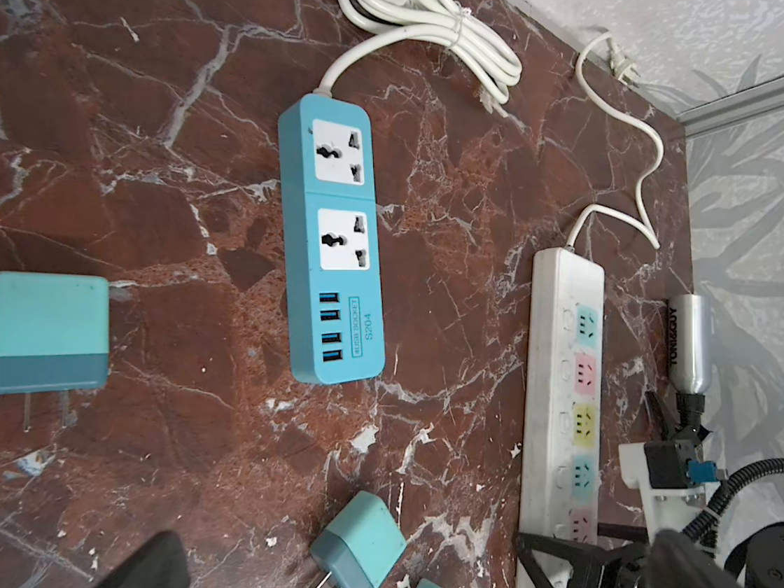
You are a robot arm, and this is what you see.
<question>After rotating the photo 90 degrees clockwise, is the white square power strip near (557, 512) lower or higher than the teal plug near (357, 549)?</question>
<answer>lower</answer>
<question>Turned upside down, would this picture show the white square power strip near (557, 512) on the gripper's right?</question>
<answer>no</answer>
<question>A graduated filter darkens the photo progressively toward its top edge. Which of the teal plug or the blue power strip near (329, 202) gets darkened more?</question>
<answer>the blue power strip</answer>
